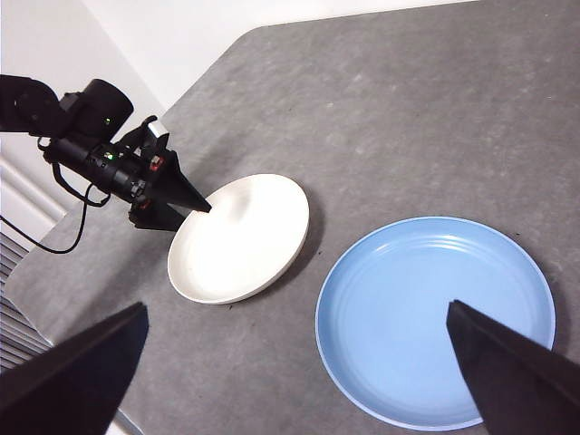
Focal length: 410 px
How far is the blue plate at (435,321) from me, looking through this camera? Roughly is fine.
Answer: About 37 cm.
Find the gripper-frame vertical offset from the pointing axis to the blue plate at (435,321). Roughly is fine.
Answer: 15 cm down.
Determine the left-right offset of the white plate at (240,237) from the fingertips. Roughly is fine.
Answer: 8 cm to the left.
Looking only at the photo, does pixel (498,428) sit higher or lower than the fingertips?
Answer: Lower.
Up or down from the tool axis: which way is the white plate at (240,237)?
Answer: Down.
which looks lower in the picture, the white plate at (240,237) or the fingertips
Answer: The fingertips.
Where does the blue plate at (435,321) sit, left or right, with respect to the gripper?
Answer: Right.
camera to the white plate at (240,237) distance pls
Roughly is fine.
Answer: About 54 cm.
